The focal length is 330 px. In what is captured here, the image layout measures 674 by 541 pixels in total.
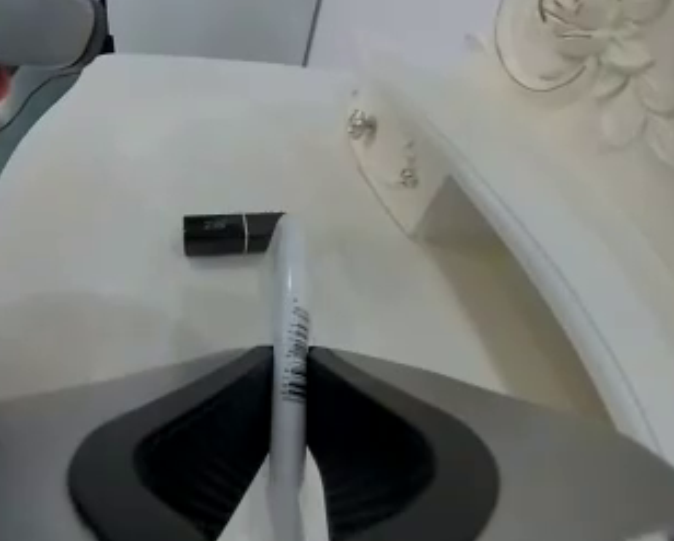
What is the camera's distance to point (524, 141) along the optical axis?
242 millimetres

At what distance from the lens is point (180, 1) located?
2.089ft

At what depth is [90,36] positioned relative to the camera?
62mm

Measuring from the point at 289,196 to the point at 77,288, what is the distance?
15.9 cm

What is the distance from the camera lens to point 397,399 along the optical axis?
84 mm

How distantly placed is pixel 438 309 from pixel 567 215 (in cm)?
9.9

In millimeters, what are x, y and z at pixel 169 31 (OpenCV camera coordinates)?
(-471, -662, 700)

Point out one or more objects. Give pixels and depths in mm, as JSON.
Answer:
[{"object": "thin white makeup pencil", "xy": [287, 268], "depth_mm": 124}]

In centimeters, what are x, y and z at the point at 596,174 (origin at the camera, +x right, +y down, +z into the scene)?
(18.9, -5.9, 20.3)

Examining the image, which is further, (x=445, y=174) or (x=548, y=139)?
(x=548, y=139)

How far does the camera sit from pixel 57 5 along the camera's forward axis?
0.159ft

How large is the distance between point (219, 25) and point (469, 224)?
915 mm

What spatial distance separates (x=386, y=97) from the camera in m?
0.21

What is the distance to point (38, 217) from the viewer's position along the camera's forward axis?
0.17 metres

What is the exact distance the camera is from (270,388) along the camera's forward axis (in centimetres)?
10.9

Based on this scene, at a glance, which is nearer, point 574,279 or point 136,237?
point 574,279

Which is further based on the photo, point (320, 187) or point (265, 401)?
point (320, 187)

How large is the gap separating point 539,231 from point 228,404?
0.15m
